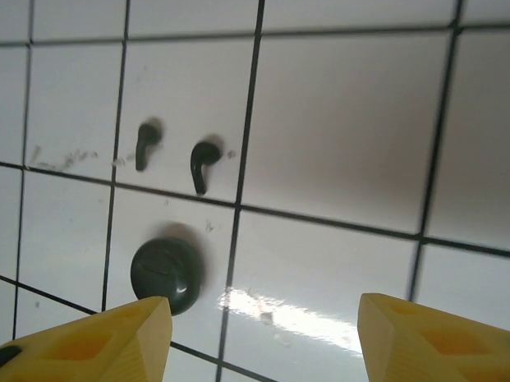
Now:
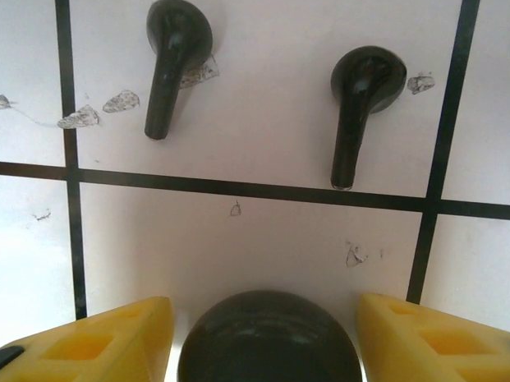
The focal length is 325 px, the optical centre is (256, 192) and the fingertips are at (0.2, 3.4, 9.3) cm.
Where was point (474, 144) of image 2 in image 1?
[252, 180]
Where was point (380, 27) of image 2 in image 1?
[217, 132]
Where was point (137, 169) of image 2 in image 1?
[134, 183]
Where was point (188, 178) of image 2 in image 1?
[150, 188]
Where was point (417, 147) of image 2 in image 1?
[231, 180]
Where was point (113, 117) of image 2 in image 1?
[128, 162]
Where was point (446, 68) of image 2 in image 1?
[240, 148]
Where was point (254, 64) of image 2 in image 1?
[175, 144]
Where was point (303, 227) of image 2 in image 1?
[189, 212]
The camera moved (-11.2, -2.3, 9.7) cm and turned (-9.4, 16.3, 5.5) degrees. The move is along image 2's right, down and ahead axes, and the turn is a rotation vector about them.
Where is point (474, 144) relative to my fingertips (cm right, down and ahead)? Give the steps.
Same point in image 1: (252, 180)
Lens distortion: small
Without the rotation = (252, 180) rotated by (9.4, -16.3, -5.5) degrees = (152, 129)
Parallax in x = 152 - 474 = -322 px
Pixels from centre = 152 - 256 = -104 px
Depth = (focal length × move right - pixels from centre × move ahead) / parallax = (325 × (-11.2) - (-104) × 9.7) / (-322) = (-3640 - (-1008.8)) / (-322) = -2631.2 / (-322) = 8.2 cm
Right of the camera = (x - centre x) × depth / focal length = (474 - 256) × 8.2 / 325 = 5.5 cm
Down from the camera = (y - centre y) × depth / focal length = (144 - 192) × 8.2 / 325 = -1.2 cm
From the fingertips = (right, down, depth) - fingertips = (5.5, -1.2, 8.2) - (0.2, 3.4, 9.3) = (5.3, -4.6, -1.1) cm
Is that point where the fingertips would close? no
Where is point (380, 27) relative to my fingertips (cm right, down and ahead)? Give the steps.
Same point in image 1: (217, 132)
Lens distortion: small
Without the rotation = (217, 132) rotated by (9.4, -16.3, -5.5) degrees = (103, 76)
Parallax in x = 103 - 380 = -277 px
Pixels from centre = 103 - 256 = -153 px
Depth = (focal length × move right - pixels from centre × move ahead) / parallax = (325 × (-11.2) - (-153) × 9.7) / (-277) = (-3640 - (-1484.1)) / (-277) = -2155.9 / (-277) = 7.8 cm
Right of the camera = (x - centre x) × depth / focal length = (380 - 256) × 7.8 / 325 = 3.0 cm
Down from the camera = (y - centre y) × depth / focal length = (27 - 192) × 7.8 / 325 = -4.0 cm
From the fingertips = (right, down, depth) - fingertips = (3.0, -4.0, 7.8) - (0.2, 3.4, 9.3) = (2.8, -7.4, -1.5) cm
Is that point where the fingertips would close? no
